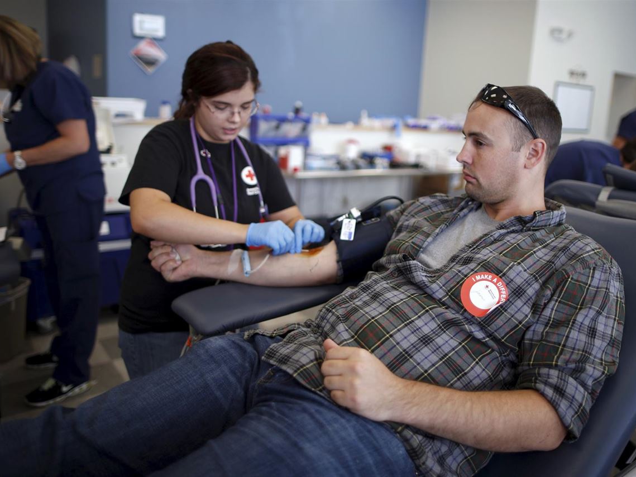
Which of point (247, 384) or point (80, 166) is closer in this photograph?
point (247, 384)

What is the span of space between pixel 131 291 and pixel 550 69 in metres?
5.71

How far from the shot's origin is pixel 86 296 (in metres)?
2.05

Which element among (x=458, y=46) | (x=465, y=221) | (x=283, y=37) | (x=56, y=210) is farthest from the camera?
(x=458, y=46)

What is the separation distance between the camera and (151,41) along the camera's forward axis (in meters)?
4.18

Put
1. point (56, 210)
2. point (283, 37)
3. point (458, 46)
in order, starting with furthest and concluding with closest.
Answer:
1. point (458, 46)
2. point (283, 37)
3. point (56, 210)

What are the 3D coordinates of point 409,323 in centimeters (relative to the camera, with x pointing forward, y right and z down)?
(108, 19, 17)

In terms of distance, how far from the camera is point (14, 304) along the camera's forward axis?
7.37 feet

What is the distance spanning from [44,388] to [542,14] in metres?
5.69

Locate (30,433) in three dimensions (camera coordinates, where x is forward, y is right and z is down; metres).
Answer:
(0.88, -0.48, 0.32)

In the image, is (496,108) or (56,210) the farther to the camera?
(56,210)

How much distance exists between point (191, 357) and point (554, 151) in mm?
954

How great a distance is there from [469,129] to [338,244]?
45 centimetres

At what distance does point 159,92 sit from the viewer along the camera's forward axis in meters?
4.33

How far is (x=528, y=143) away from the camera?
1218 millimetres

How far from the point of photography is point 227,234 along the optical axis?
1263mm

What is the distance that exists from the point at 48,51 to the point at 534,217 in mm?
5549

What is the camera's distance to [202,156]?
1.41m

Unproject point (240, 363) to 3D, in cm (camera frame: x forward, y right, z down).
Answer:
(109, -16, 26)

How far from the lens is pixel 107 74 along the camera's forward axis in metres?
4.06

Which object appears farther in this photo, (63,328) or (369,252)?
(63,328)

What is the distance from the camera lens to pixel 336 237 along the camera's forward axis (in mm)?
1439

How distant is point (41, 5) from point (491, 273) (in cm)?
592
